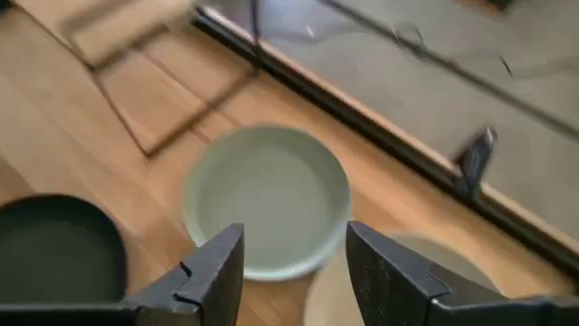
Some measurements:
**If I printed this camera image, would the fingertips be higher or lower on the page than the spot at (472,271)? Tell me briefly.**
In the camera image, the fingertips appear higher than the spot at (472,271).

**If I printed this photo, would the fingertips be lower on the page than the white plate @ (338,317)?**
No.

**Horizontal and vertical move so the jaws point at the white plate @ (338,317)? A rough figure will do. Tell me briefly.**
About 60 mm to the right and 181 mm down.

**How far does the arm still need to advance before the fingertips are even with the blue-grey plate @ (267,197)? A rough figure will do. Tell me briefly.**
Looks like 247 mm.

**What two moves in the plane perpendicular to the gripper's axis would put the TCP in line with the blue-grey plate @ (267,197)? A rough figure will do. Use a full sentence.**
Move the gripper 9 mm to the left and 95 mm down.

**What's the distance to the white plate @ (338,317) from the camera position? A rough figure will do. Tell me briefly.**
Roughly 316 mm.

